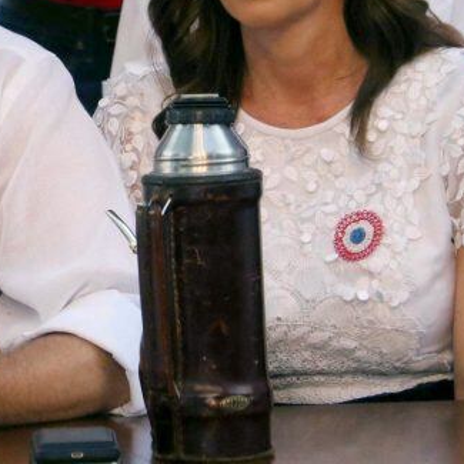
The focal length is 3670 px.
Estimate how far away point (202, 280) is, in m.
3.625
